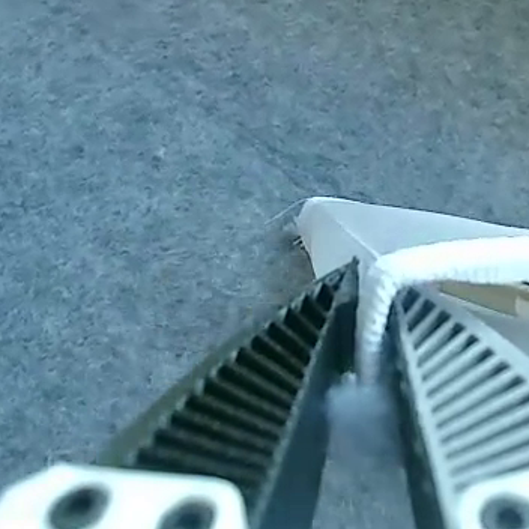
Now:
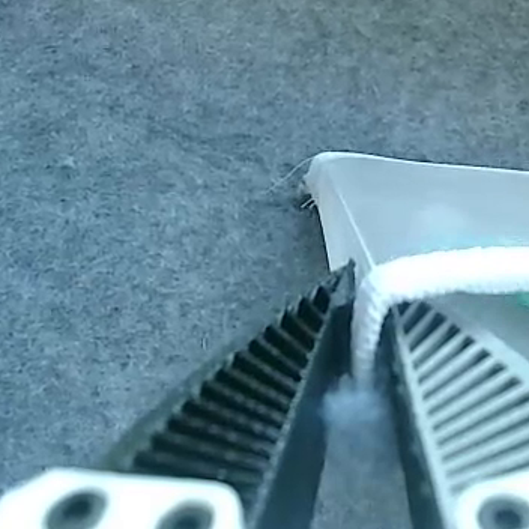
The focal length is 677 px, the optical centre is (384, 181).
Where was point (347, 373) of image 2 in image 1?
moved
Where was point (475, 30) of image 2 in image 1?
out of view
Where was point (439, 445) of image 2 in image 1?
on the gripper
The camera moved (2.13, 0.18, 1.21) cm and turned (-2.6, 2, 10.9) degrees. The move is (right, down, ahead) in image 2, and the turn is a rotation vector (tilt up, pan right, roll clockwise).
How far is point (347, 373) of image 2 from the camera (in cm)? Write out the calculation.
Match in image 1: it moved, so can't triangulate
Depth ≈ 12.0 cm
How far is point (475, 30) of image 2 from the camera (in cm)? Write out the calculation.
Match in image 1: out of view, so can't triangulate
Depth ≈ 34.4 cm
